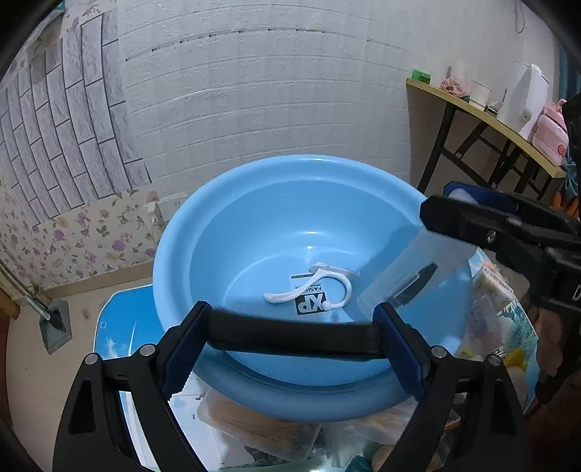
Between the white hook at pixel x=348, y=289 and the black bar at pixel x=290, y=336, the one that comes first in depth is the black bar.
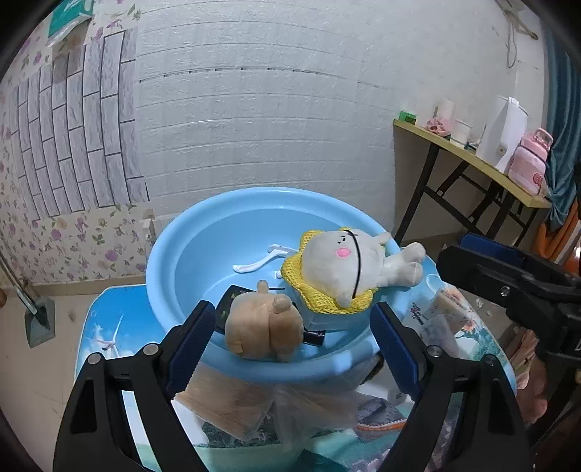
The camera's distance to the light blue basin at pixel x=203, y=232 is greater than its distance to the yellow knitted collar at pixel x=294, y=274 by 0.051 m.
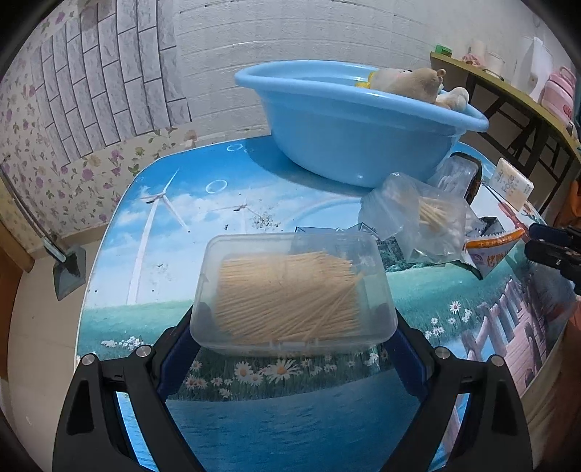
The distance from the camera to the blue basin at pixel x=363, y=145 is 0.138 m.
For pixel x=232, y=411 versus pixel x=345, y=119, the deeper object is pixel x=345, y=119.
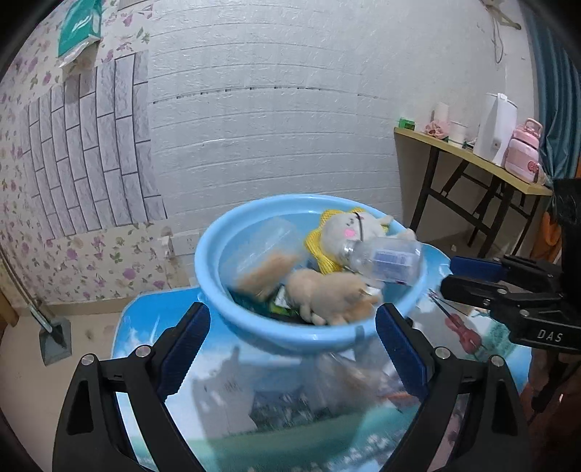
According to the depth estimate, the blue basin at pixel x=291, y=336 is 0.143 m from the camera.
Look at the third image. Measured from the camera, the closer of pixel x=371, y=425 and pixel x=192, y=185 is pixel x=371, y=425.
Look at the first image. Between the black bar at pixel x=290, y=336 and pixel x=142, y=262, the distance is 0.964 m.
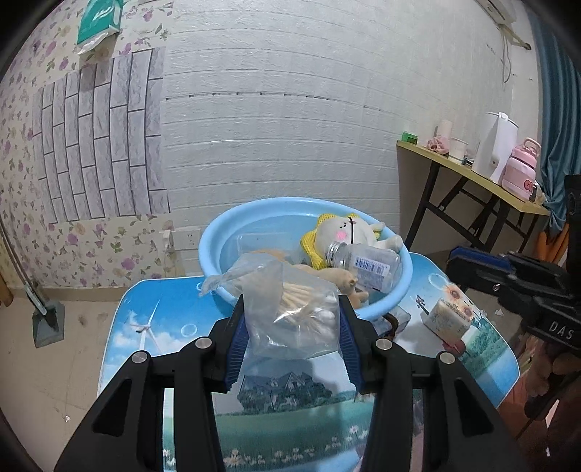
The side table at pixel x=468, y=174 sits 0.502 m from the camera.
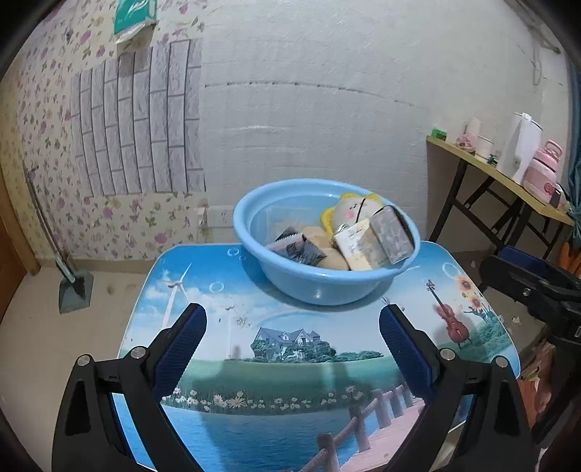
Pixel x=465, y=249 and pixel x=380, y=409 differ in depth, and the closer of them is pixel x=380, y=409.
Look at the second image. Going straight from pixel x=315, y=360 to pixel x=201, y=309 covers 0.076 m.
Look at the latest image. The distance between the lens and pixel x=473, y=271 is 1.156 m.
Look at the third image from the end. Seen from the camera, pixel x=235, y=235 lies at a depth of 0.292 m.
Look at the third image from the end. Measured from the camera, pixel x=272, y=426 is 0.155 m away.
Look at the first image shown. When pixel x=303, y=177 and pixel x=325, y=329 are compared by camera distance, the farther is pixel x=303, y=177.
